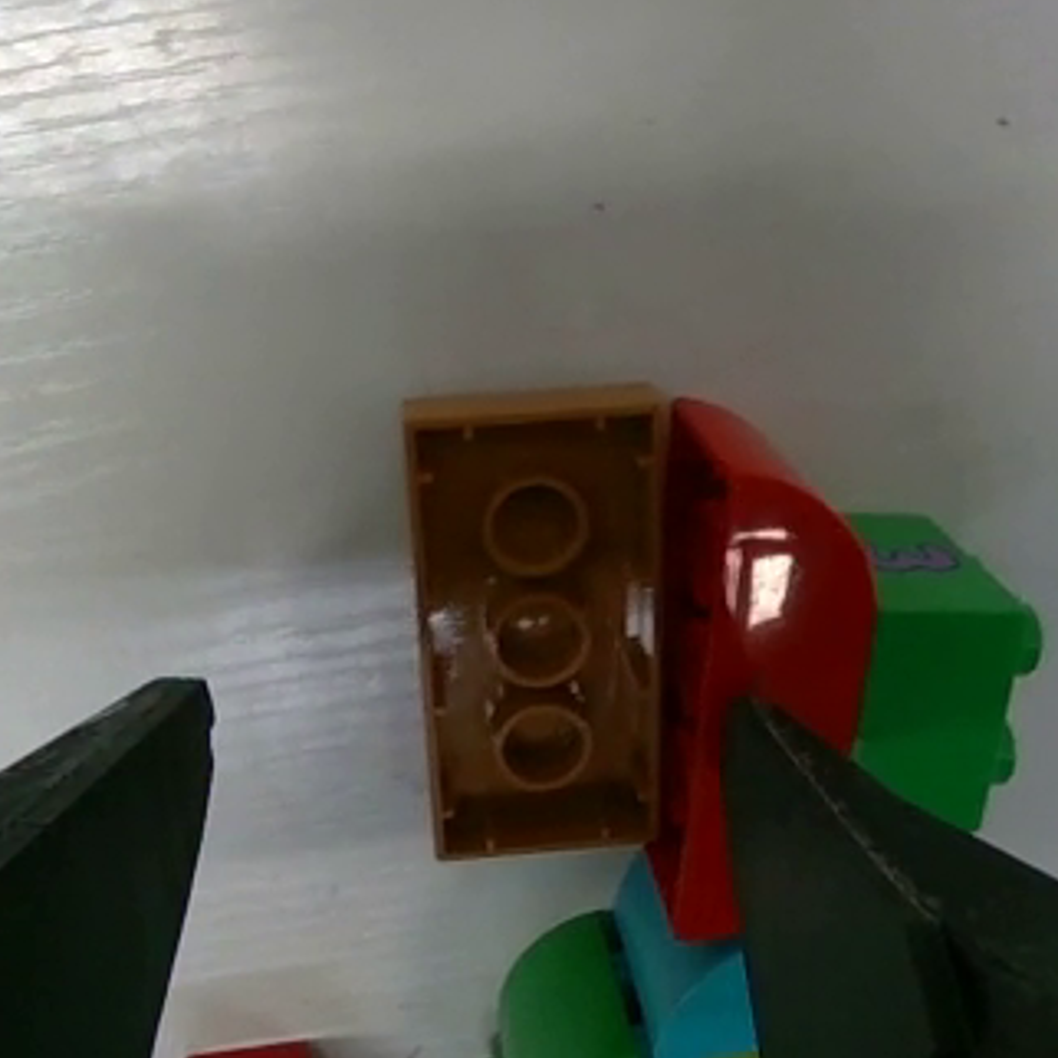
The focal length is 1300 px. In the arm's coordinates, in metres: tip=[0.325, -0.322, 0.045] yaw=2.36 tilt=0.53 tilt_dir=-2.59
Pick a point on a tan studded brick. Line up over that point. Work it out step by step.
Tan studded brick: at (533, 616)
Spot straight below the gripper: (442, 647)
Offset right in the image ≈ 0.013 m
Offset up in the image ≈ 0.004 m
Image right, in the arm's axes = (cos(yaw), sin(yaw)) = (cos(2.36), sin(2.36)) = (-0.710, 0.704)
Image up, in the arm's axes = (-sin(yaw), cos(yaw)) = (-0.704, -0.710)
Move = offset right * image right + offset up * image up = 0.013 * (-0.710, 0.704) + 0.004 * (-0.704, -0.710) = (-0.012, 0.006) m
Goal = tip + move = (0.325, -0.322) + (-0.012, 0.006) = (0.313, -0.316) m
Length of the move = sqrt((-0.012)^2 + 0.006^2) = 0.013 m
Lined up to begin with (within 0.02 m)? 0.013 < 0.02, so yes
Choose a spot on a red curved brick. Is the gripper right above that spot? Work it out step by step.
Red curved brick: at (767, 599)
Spot straight below the gripper: (442, 647)
Offset right in the image ≈ 0.035 m
Offset up in the image ≈ 0.014 m
Image right, in the arm's axes = (cos(yaw), sin(yaw)) = (cos(2.36), sin(2.36)) = (-0.710, 0.704)
Image up, in the arm's axes = (-sin(yaw), cos(yaw)) = (-0.704, -0.710)
Move = offset right * image right + offset up * image up = 0.035 * (-0.710, 0.704) + 0.014 * (-0.704, -0.710) = (-0.035, 0.015) m
Goal = tip + move = (0.325, -0.322) + (-0.035, 0.015) = (0.290, -0.307) m
Length of the move = sqrt((-0.035)^2 + 0.015^2) = 0.038 m
Lined up (within 0.02 m)? 0.038 >= 0.02, so no
